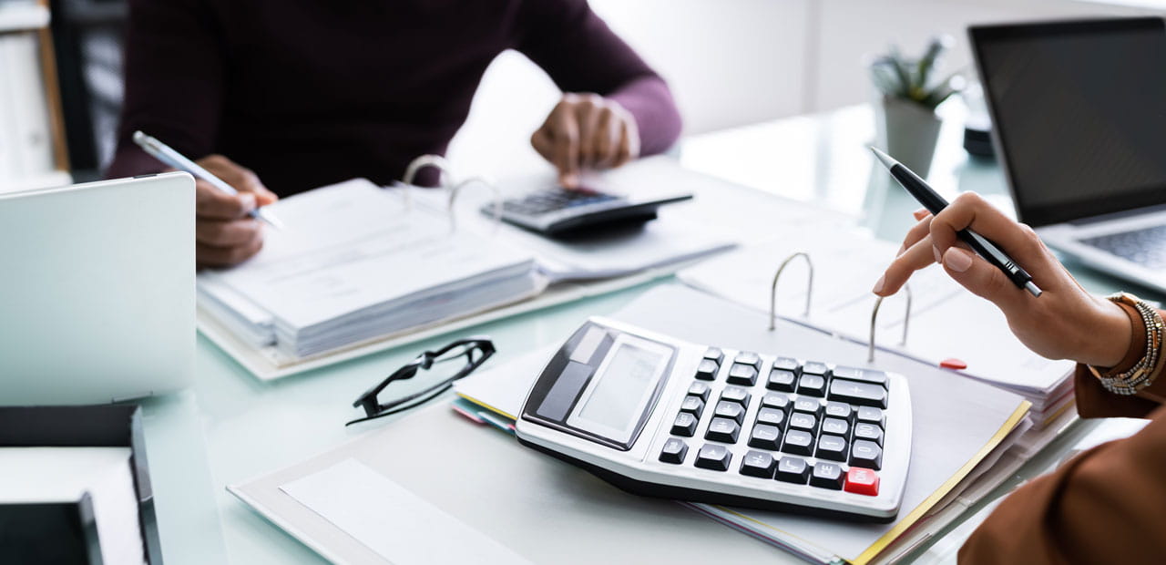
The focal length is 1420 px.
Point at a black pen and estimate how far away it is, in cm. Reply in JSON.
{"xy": [963, 235], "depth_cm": 77.3}
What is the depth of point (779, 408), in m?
0.753
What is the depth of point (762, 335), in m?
0.885
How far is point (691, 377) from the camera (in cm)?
78.7
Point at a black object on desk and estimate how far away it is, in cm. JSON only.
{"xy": [579, 210], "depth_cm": 108.3}
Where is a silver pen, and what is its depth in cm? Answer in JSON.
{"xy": [199, 173], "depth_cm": 98.8}
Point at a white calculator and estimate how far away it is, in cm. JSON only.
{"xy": [721, 423], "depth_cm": 74.1}
